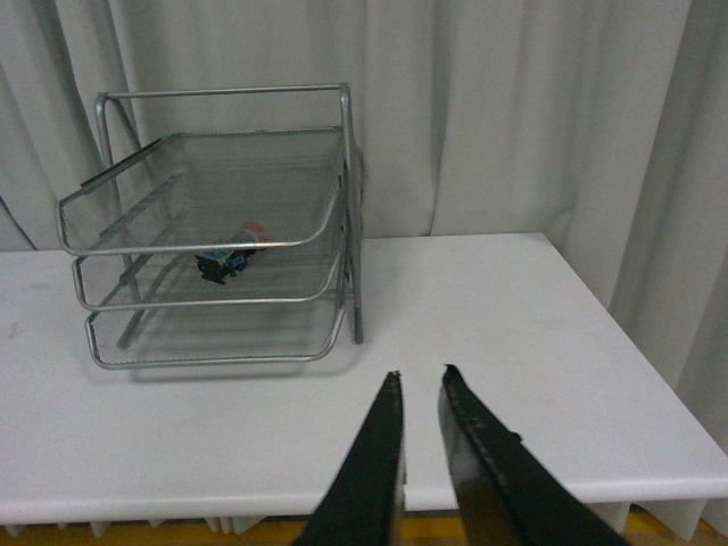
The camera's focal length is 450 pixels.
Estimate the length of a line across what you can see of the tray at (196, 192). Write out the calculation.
True span: about 26.7 cm
Opposite edges: (67, 197), (340, 187)
Span in pixels = sqrt((340 - 67)^2 + (197 - 187)^2) = 273 px
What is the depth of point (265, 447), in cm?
41.3
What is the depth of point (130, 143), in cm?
62.5
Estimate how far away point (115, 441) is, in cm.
42.3
